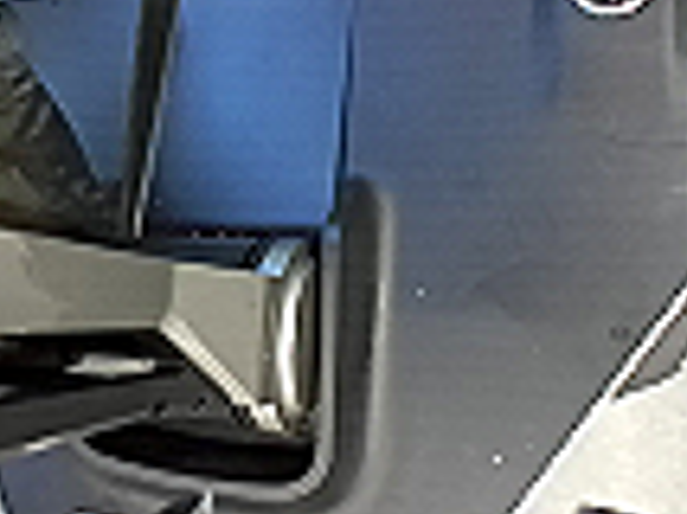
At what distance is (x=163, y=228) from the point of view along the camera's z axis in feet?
1.553

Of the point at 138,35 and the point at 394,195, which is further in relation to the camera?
the point at 138,35

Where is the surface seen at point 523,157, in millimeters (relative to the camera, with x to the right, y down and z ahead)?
(117, -65, 386)

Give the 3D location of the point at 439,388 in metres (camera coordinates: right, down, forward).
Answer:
(0.063, 0.087, 0.385)

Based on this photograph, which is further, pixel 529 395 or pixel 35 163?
pixel 529 395

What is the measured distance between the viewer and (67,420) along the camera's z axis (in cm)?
21.4

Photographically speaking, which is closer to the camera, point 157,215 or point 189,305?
point 189,305

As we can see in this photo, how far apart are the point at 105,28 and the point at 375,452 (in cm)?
41.5

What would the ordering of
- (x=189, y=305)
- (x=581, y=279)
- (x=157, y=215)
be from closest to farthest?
(x=189, y=305) → (x=581, y=279) → (x=157, y=215)

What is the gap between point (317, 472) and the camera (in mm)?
366

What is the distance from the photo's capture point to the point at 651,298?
0.351m

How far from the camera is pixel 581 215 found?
1.220 feet

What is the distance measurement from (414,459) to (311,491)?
7.0 cm

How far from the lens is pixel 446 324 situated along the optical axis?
387 millimetres

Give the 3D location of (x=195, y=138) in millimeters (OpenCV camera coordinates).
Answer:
(-125, -101, 485)

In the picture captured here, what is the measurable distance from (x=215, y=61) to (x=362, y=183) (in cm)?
19.4

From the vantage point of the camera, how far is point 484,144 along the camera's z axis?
39.3cm

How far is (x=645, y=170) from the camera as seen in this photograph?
362 mm

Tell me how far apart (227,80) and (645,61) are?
30.9 cm

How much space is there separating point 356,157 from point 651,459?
1.536ft

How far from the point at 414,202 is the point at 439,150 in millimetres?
39

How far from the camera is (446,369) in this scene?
0.386 m

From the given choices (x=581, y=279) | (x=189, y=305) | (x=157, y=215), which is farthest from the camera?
(x=157, y=215)
